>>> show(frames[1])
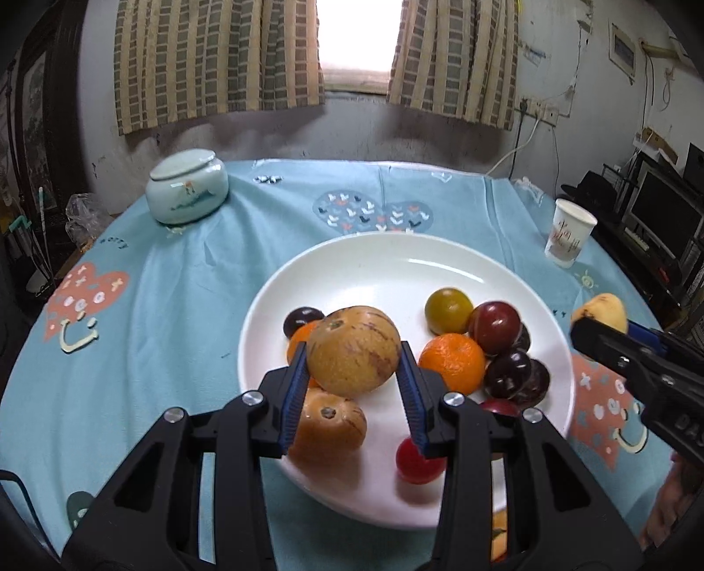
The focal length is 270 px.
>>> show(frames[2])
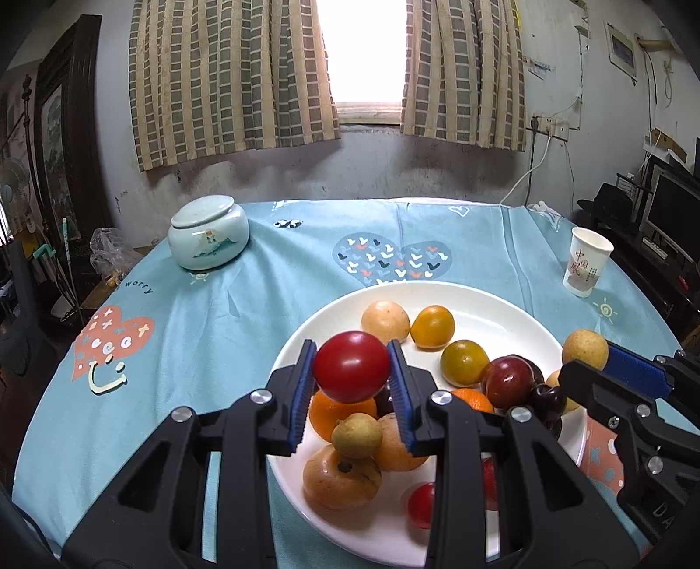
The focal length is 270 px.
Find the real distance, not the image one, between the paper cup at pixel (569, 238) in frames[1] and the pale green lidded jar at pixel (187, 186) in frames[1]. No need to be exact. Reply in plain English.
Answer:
roughly 21 in
